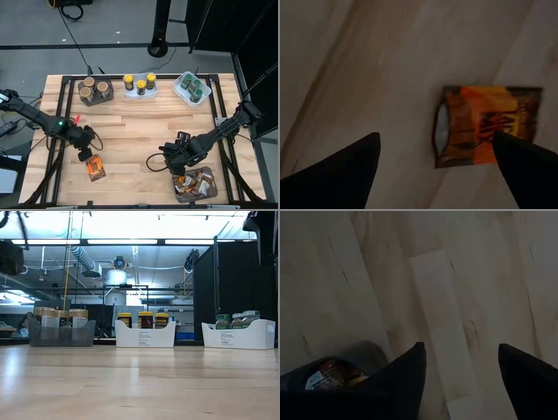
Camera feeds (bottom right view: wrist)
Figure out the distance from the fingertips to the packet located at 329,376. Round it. 16cm.
